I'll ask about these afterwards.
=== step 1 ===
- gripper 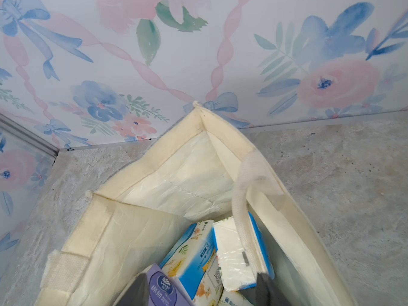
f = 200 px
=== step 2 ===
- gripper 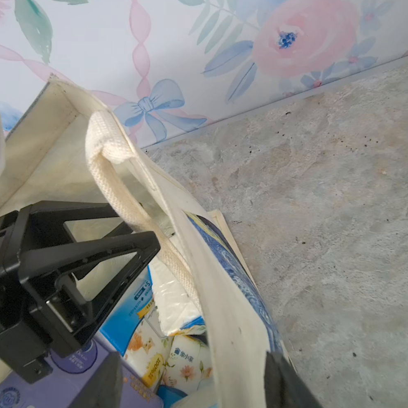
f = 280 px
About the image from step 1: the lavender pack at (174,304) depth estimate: 26 centimetres
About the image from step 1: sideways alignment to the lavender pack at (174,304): 4 centimetres to the left
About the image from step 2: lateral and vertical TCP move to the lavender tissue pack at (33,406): 13 centimetres to the left and 14 centimetres down
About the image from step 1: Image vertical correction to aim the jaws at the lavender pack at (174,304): Down
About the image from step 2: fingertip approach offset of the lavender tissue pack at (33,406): 7 centimetres
